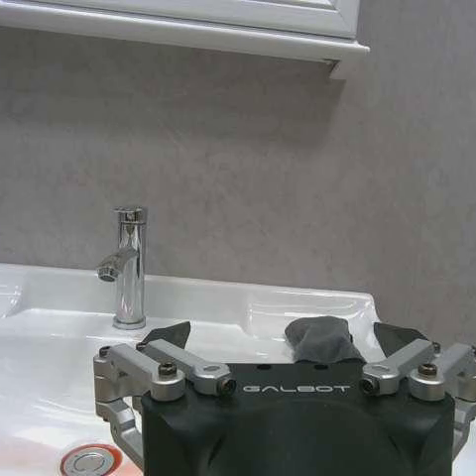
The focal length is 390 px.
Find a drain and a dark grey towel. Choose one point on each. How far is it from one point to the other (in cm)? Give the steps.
Drain: at (88, 460), depth: about 49.0 cm
Dark grey towel: at (320, 339), depth: about 51.9 cm
Offset in the image plane: about 33.4 cm
Depth offset = 51.9 - 49.0 = 2.9 cm
Total distance = sqrt(offset in the image plane^2 + depth offset^2) = sqrt(33.4^2 + 2.9^2) = 33.5 cm
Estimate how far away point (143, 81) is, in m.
0.64
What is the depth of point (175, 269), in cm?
67.8
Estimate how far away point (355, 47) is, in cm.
53.5
